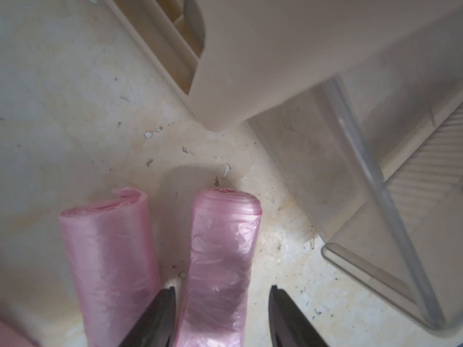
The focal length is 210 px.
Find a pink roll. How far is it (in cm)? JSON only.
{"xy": [226, 210], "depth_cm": 9.5}
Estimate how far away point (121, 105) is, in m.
0.104
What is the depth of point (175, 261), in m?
0.119
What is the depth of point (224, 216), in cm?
9.5
